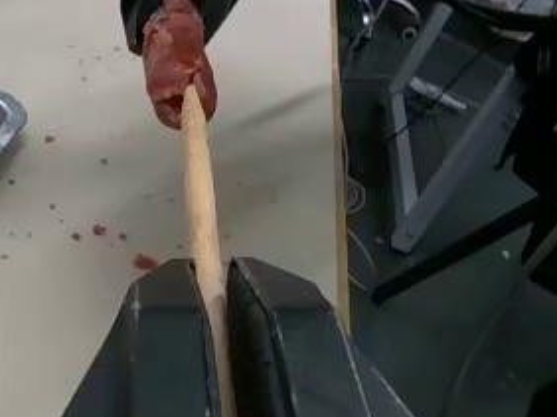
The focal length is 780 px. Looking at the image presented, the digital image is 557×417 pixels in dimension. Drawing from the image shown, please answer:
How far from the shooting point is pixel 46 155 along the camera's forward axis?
30.3 centimetres

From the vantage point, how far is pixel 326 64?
1.507 ft

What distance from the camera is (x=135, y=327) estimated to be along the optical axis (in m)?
0.07

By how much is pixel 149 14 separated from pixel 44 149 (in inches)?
4.87

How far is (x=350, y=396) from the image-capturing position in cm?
6.9

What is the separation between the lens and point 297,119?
0.40 meters

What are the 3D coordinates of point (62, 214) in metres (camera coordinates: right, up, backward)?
(-0.079, -0.002, -0.278)

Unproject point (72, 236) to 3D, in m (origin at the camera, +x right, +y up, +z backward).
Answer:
(-0.073, -0.010, -0.272)

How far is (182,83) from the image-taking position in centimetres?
16.4

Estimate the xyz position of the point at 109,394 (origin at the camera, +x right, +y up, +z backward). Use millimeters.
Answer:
(-15, -17, -69)

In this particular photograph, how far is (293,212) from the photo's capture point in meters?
0.33

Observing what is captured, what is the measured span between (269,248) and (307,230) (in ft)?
0.08

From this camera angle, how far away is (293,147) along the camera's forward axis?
1.233 feet

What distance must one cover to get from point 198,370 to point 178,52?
0.12 meters

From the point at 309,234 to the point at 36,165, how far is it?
113 mm

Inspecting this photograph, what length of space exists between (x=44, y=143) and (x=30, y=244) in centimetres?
6.3

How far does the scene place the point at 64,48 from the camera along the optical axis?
373mm

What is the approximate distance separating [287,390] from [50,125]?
0.27 m
